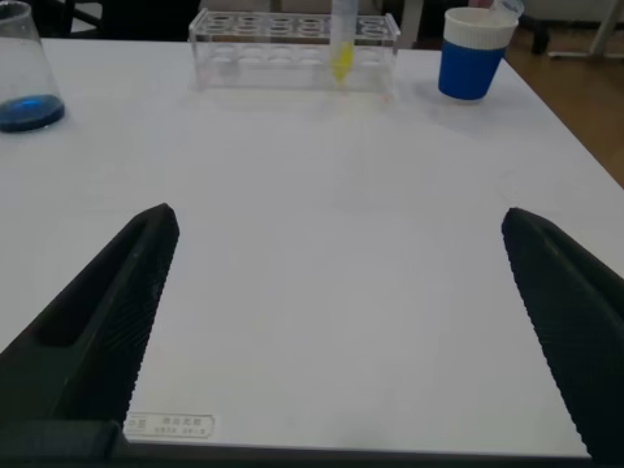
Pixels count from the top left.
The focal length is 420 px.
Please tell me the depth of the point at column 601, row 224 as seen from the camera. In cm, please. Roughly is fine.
roughly 35 centimetres

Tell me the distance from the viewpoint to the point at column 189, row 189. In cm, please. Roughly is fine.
roughly 37 centimetres

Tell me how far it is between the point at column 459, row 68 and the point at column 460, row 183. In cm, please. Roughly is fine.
roughly 17 centimetres

